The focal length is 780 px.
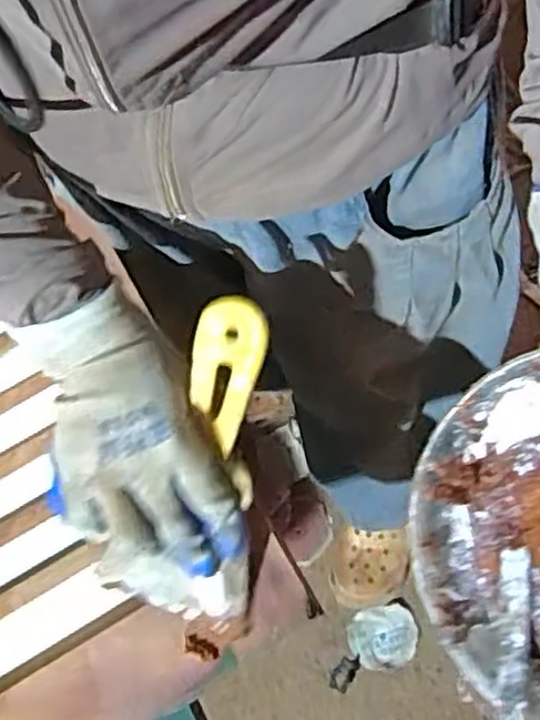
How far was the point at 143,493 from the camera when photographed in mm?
434

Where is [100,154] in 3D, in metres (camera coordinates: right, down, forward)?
(-0.085, -0.104, 0.401)

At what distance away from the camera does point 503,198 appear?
0.53 meters

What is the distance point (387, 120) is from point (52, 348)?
0.714 feet

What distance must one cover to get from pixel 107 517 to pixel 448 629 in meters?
0.20

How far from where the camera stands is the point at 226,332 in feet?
1.39

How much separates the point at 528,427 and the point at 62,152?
0.31m

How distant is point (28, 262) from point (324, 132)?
0.545ft

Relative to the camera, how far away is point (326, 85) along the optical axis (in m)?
0.38

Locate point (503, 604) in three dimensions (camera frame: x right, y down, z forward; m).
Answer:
(0.138, 0.143, 0.454)

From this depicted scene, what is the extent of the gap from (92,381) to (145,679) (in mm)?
182

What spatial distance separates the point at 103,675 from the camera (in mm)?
481

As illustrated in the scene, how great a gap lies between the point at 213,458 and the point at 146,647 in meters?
0.13

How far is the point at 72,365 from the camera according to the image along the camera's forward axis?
1.435 ft

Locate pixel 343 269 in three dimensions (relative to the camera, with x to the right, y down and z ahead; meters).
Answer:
(0.050, -0.062, 0.526)

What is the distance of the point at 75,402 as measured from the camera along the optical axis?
17.46 inches

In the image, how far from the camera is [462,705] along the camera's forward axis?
110.4 centimetres

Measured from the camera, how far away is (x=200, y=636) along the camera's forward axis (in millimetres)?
484
